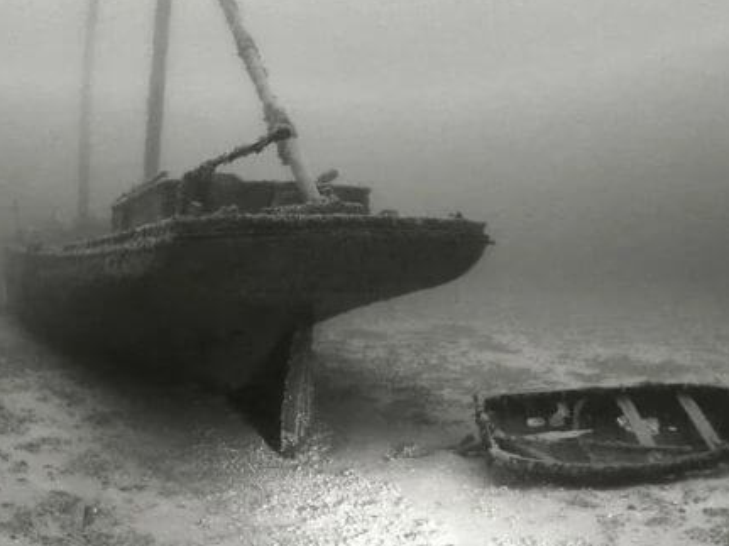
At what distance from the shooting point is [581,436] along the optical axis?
25.4 ft

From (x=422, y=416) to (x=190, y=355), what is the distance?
2846mm

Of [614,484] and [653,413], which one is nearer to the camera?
[614,484]

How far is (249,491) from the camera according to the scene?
6.43m

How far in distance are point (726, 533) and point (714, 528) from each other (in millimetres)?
103

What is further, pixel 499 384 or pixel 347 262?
pixel 499 384

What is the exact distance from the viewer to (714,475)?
21.6 feet

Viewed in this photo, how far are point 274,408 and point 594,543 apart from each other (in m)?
3.58

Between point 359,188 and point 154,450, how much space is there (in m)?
3.84

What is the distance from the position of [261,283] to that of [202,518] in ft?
8.21

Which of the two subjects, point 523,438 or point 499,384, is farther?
point 499,384

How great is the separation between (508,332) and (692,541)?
10.5 metres

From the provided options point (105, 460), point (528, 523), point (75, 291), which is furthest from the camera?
point (75, 291)

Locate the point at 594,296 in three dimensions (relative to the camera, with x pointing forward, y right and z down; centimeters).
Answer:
(2380, 716, 67)

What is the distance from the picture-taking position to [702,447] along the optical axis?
24.7 ft

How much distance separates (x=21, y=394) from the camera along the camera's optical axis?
890 cm

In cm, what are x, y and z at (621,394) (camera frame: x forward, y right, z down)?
(795, 264, 123)

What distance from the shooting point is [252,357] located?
8.53 metres

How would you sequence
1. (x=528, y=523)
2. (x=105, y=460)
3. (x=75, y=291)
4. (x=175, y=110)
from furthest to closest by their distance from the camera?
(x=175, y=110) > (x=75, y=291) > (x=105, y=460) > (x=528, y=523)

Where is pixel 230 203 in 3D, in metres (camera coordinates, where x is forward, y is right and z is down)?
(9.37, -1.72, -0.90)

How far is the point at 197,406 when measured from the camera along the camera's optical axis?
8.69m

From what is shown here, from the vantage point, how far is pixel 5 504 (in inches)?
230

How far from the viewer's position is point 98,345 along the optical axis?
35.0ft
